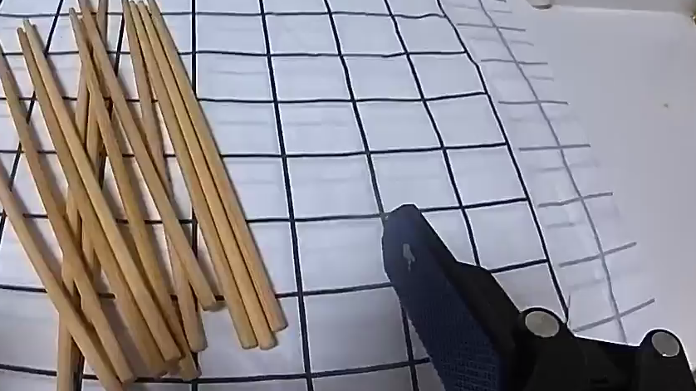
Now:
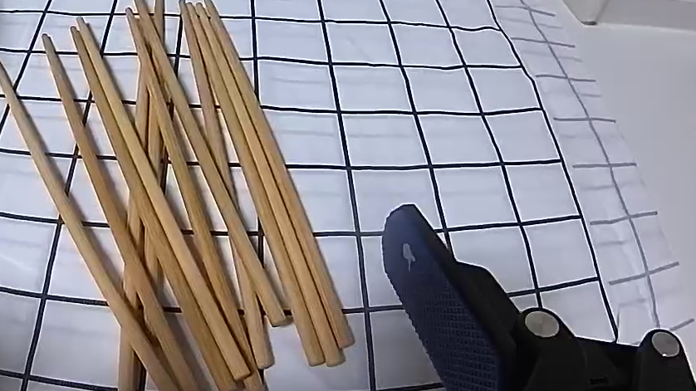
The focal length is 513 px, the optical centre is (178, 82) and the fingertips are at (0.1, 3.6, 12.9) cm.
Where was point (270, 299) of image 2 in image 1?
[202, 284]
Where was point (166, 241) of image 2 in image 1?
[101, 231]
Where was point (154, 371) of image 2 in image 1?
[89, 355]
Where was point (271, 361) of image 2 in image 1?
[204, 345]
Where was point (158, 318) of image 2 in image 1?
[93, 304]
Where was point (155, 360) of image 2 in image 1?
[90, 344]
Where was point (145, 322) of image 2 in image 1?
[81, 308]
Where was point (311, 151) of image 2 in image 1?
[247, 140]
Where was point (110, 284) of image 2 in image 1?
[48, 272]
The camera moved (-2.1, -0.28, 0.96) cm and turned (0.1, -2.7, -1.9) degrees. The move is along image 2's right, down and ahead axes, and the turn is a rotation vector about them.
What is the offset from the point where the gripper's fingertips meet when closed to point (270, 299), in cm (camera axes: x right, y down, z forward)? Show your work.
Same point in image 1: (202, 284)
Lens distortion: too large to triangulate
Depth: about 19.5 cm
Right of the camera: about 3.8 cm
Down from the camera: about 8.9 cm
From the fingertips = (right, down, depth) - fingertips = (3.8, 8.9, 19.5) - (0.1, 3.6, 12.9) = (3.7, 5.3, 6.6) cm
Between the fingers? no
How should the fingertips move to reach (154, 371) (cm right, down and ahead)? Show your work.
Same point in image 1: (89, 355)
Lens distortion: too large to triangulate
Depth: about 17.3 cm
Right of the camera: about -0.9 cm
Down from the camera: about 11.0 cm
From the fingertips = (right, down, depth) - fingertips = (-0.9, 11.0, 17.3) - (0.1, 3.6, 12.9) = (-1.0, 7.4, 4.4) cm
Between the fingers? no
